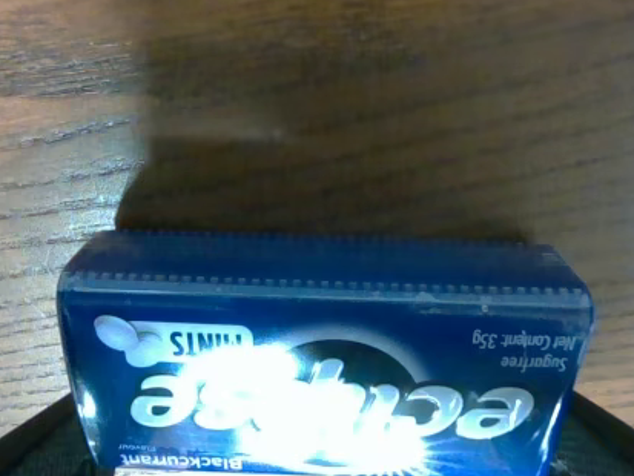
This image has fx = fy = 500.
From end to end, how long is the blue snack packet? Round it. -> Estimated 3 inches.
Camera-to-blue snack packet range? Round it. -> About 3 inches.
Is the blue snack packet more than 3 inches wide, edge to edge? -> No.
